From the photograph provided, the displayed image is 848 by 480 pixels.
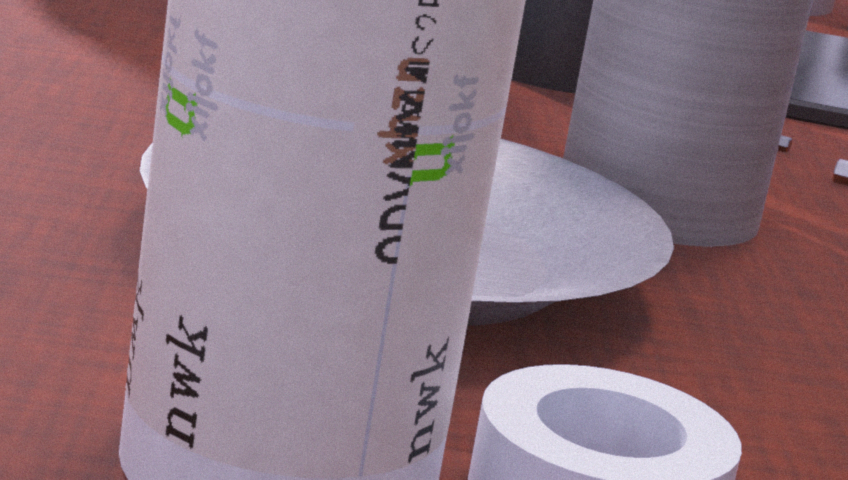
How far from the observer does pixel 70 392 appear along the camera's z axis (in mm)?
389

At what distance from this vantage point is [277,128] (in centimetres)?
31.5

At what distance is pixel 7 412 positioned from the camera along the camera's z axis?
37.6 centimetres

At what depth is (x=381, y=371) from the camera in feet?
1.098

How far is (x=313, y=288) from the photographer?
32.4 centimetres

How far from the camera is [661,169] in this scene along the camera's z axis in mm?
541

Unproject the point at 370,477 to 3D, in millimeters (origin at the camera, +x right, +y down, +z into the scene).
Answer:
(-10, 46, 343)

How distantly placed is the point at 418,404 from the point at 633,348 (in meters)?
0.132

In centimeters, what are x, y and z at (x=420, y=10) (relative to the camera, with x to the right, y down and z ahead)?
(-0.1, -4.0, 30.9)

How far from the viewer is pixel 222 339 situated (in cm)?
33.1

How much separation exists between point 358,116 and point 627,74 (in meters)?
0.238

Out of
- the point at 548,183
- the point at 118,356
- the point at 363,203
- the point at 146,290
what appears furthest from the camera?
the point at 548,183

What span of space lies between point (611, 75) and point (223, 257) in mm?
242

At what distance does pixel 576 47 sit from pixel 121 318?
12.16 inches

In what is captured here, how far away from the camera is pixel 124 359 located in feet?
1.343

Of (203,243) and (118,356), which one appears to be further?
(118,356)

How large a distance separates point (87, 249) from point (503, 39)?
180mm

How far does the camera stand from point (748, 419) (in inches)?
17.04

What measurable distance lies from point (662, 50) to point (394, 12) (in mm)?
236

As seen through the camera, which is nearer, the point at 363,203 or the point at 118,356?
the point at 363,203

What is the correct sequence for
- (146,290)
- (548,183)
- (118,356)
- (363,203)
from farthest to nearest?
(548,183) > (118,356) > (146,290) > (363,203)

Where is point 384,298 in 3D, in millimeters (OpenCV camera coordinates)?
(-7, 11, 329)

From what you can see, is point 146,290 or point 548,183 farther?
point 548,183
